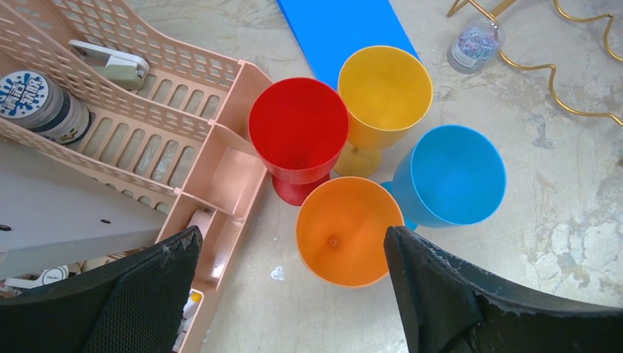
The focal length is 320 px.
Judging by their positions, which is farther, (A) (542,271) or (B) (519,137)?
(B) (519,137)

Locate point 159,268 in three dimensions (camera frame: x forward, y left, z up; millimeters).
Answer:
(107, 54, -30)

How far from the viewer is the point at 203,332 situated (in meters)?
0.338

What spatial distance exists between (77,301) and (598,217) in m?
0.568

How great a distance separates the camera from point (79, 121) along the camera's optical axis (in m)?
0.389

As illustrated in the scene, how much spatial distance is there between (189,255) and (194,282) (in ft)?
0.685

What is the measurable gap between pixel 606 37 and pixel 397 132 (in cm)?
51.3

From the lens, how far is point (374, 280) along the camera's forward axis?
226mm

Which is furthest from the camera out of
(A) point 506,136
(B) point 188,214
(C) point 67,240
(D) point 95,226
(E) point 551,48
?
(E) point 551,48

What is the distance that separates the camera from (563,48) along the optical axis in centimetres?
50.2

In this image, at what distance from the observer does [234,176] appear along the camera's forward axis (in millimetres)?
384

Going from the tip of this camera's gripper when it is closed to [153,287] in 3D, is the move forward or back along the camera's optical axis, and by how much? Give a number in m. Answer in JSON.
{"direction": "back", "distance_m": 0.045}

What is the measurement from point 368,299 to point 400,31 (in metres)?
0.390

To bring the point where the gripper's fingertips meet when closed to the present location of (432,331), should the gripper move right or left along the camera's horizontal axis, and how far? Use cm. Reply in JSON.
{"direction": "right", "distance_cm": 4.6}

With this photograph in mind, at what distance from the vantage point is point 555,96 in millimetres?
473

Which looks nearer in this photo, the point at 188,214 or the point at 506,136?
the point at 188,214

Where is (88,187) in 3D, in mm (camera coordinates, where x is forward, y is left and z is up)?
(345, 252, -8)

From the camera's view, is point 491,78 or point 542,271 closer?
point 542,271

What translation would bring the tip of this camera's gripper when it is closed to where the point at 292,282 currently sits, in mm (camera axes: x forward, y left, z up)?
(232, 21, -98)

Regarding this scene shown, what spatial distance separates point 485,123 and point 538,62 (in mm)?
152

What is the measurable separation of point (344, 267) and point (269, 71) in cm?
30.5

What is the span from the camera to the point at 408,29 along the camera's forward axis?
49.3 cm

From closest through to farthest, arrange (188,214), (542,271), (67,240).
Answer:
(67,240) < (188,214) < (542,271)

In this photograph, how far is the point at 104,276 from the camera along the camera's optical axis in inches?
3.33

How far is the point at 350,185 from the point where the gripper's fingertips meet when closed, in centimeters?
11.9

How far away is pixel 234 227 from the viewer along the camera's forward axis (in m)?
0.372

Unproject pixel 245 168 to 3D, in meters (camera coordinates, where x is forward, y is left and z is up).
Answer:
(0.387, 0.086, 0.014)
